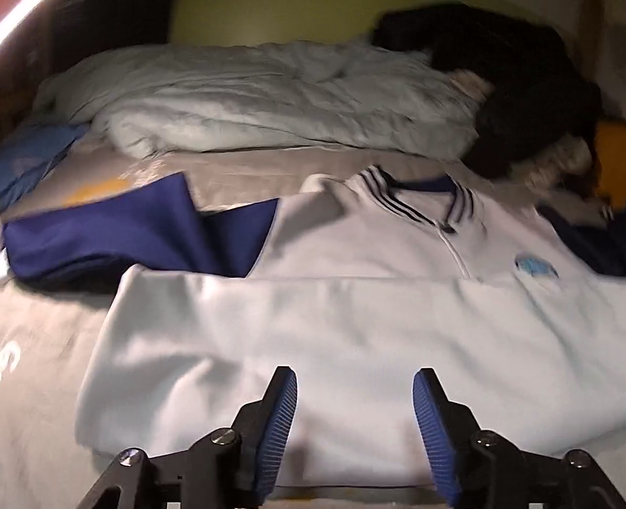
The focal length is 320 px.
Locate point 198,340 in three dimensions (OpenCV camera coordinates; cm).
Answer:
(-7.4, 5.2, 19.1)

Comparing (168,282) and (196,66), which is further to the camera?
(196,66)

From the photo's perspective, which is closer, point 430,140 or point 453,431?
point 453,431

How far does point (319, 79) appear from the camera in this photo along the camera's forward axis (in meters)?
0.830

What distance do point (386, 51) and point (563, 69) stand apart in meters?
0.512

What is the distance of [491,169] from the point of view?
0.578 metres

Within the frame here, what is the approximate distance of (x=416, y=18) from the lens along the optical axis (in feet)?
2.206

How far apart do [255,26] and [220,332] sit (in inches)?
38.98

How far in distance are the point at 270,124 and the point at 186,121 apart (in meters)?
0.174

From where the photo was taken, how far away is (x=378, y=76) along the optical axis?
766 mm

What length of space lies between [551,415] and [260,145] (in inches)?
24.51

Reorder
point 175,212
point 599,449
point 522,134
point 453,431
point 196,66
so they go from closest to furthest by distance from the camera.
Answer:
point 453,431
point 599,449
point 175,212
point 522,134
point 196,66

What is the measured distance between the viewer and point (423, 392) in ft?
0.316

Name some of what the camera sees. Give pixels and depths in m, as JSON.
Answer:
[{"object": "white jacket", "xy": [380, 330], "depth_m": 0.212}]

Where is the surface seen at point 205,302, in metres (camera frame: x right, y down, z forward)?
(-0.076, 0.032, 0.218)

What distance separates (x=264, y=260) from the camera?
30.6cm

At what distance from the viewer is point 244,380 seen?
6.95 inches

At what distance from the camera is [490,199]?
435 mm
